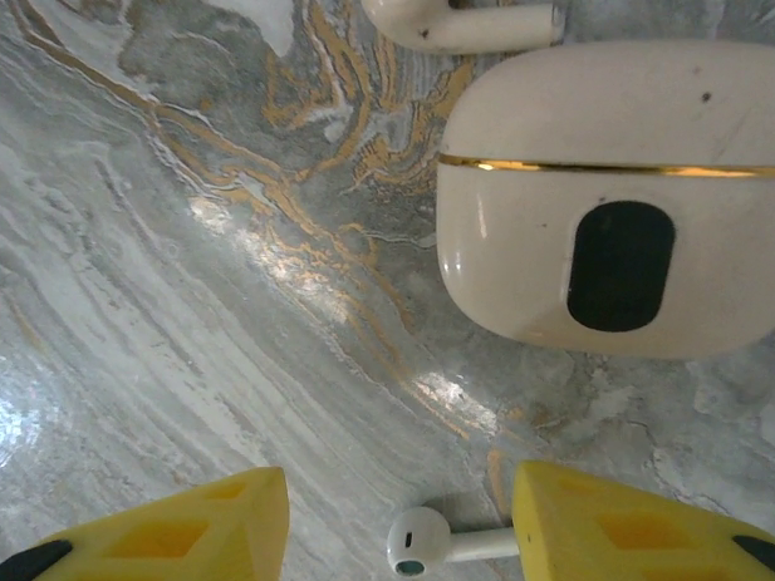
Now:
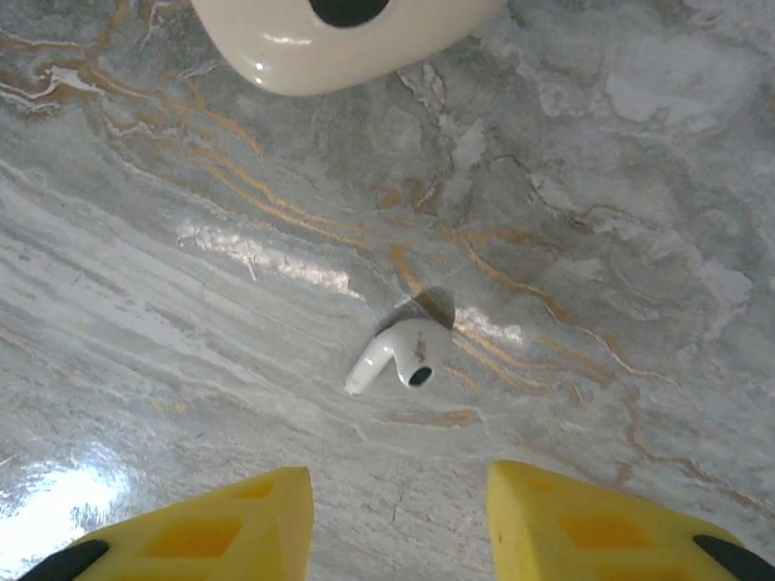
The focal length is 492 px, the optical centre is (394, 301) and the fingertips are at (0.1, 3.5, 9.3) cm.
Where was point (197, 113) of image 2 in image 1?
[364, 268]
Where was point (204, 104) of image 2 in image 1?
[374, 264]
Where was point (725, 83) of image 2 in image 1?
out of view
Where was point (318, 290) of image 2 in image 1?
[400, 453]
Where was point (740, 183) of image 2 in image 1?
out of view
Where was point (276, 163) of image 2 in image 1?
[419, 339]
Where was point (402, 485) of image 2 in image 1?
out of view
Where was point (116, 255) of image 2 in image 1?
[211, 342]
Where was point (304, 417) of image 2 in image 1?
[325, 547]
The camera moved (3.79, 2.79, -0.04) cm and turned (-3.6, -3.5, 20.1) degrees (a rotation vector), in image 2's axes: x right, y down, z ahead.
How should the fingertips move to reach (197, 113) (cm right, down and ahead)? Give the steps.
Same point in image 1: (364, 268)
Lens distortion: small
Corrected for the turn = (364, 268) rotated by (3.6, 3.5, -20.1) degrees = (378, 245)
Shift in x = 378 - 197 = 181 px
Pixels from centre = 378 - 394 = -16 px
Depth = (focal length · move right - pixels from centre · move ahead) / shift = (492 · 3.79 - (-16) · (-0.04)) / 181 = (1864.68 - 0.64) / 181 = 1864.04 / 181 = 10.3 cm
Right of the camera = (x - centre x) · depth / focal length = (197 - 394) · 10.3 / 492 = -4.1 cm
Down from the camera = (y - centre y) · depth / focal length = (113 - 301) · 10.3 / 492 = -3.9 cm
From the fingertips = (right, down, depth) - fingertips = (-4.1, -3.9, 10.3) - (0.1, 3.5, 9.3) = (-4.2, -7.4, 1.0) cm
Is that point where the fingertips would close? no
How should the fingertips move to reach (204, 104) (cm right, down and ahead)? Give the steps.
Same point in image 1: (374, 264)
Lens distortion: small
Corrected for the turn = (374, 264) rotated by (3.6, 3.5, -20.1) degrees = (386, 237)
Shift in x = 386 - 204 = 182 px
Pixels from centre = 386 - 394 = -8 px
Depth = (focal length · move right - pixels from centre · move ahead) / shift = (492 · 3.79 - (-8) · (-0.04)) / 182 = (1864.68 - 0.32) / 182 = 1864.36 / 182 = 10.2 cm
Right of the camera = (x - centre x) · depth / focal length = (204 - 394) · 10.2 / 492 = -3.9 cm
Down from the camera = (y - centre y) · depth / focal length = (104 - 301) · 10.2 / 492 = -4.1 cm
From the fingertips = (right, down, depth) - fingertips = (-3.9, -4.1, 10.2) - (0.1, 3.5, 9.3) = (-4.0, -7.6, 0.9) cm
Is that point where the fingertips would close? no
